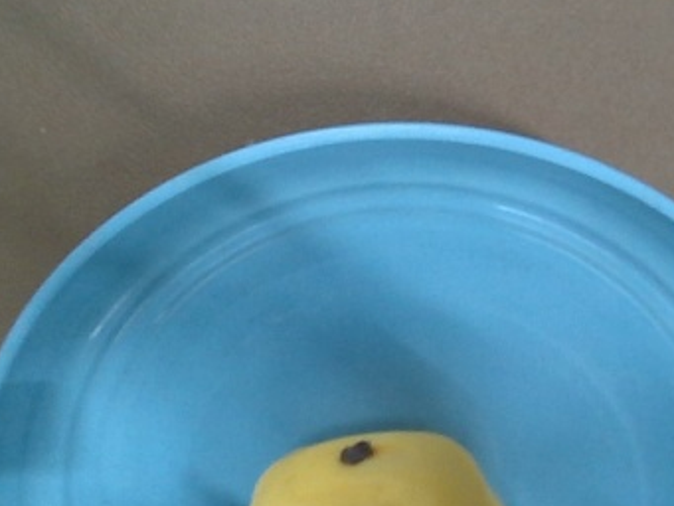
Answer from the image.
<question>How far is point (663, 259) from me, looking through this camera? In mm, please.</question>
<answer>155 mm</answer>
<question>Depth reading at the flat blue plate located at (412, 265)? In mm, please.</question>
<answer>168 mm</answer>
